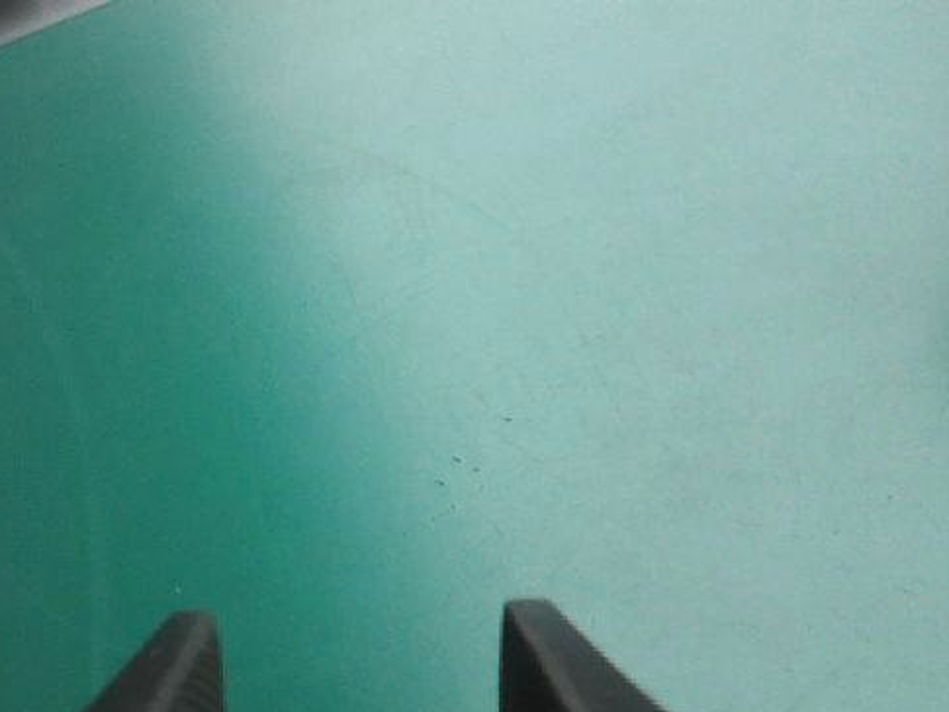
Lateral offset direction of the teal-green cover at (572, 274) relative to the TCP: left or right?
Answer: right
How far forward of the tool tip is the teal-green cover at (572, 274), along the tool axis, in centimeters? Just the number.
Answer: 35.1
